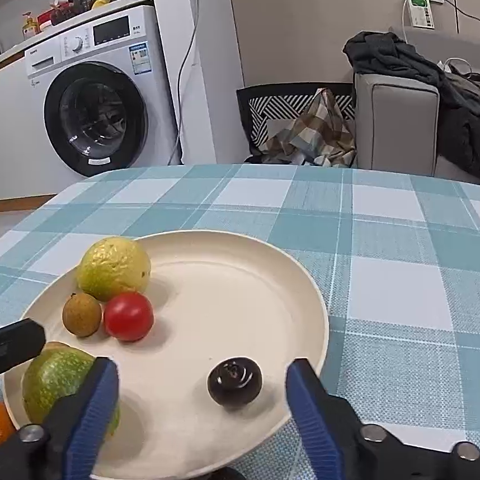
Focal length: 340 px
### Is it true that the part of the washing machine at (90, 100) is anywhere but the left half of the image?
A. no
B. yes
A

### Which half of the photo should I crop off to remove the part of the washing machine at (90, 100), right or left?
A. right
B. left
B

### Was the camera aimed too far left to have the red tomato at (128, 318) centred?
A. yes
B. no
B

